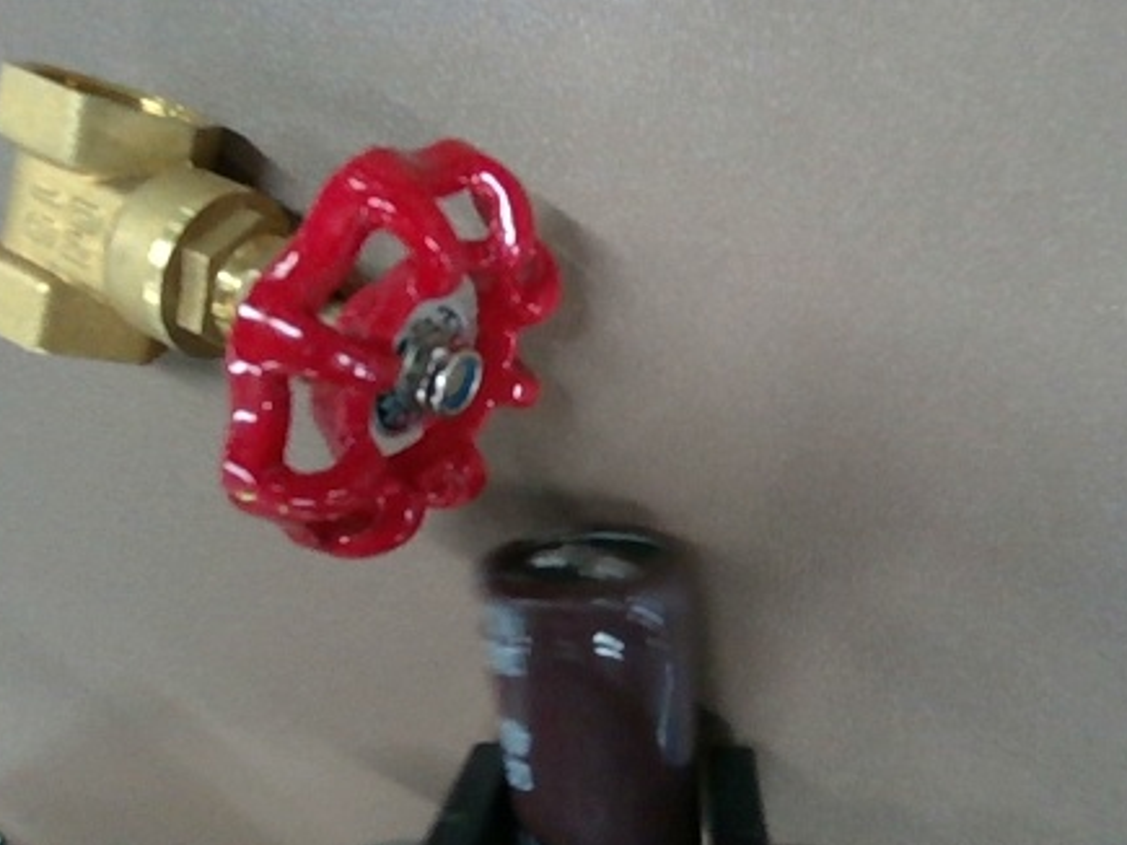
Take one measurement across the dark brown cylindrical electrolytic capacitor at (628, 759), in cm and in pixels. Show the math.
Physical size ≈ 2.7 cm
Opposite edges: (505, 773), (696, 752)
Size in the image = √((696 − 505)² + (773 − 752)²) = 192 px
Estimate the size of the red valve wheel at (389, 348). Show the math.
Physical size ≈ 4.7 cm
Opposite edges: (283, 524), (499, 167)
Size in the image = √((499 − 283)² + (524 − 167)²) = 417 px
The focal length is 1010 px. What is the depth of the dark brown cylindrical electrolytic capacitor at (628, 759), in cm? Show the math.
Depth = focal length × physical size / size in the image = 1010 × 2.7 / 192 = 14.2 cm
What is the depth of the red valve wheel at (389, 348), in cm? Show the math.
Depth = focal length × physical size / size in the image = 1010 × 4.7 / 417 = 11.4 cm
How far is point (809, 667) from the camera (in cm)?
15.6
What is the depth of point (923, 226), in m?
0.138
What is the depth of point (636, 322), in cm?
14.4
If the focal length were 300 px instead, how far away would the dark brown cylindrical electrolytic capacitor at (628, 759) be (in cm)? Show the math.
Depth = focal length × physical size / size in the image = 300 × 2.7 / 192 = 4.2 cm
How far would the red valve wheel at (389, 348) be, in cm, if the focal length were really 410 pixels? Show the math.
Depth = focal length × physical size / size in the image = 410 × 4.7 / 417 = 4.6 cm
